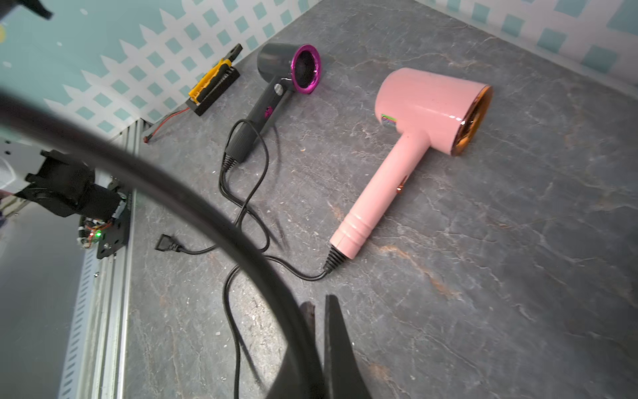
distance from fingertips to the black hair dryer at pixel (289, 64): 388 millimetres
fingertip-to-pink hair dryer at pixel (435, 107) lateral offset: 130 millimetres right
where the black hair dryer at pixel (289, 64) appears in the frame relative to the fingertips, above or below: above
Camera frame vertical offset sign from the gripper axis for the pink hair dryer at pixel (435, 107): up
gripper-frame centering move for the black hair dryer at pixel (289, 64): 46 millimetres left / 101 millimetres up
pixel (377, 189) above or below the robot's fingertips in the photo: above
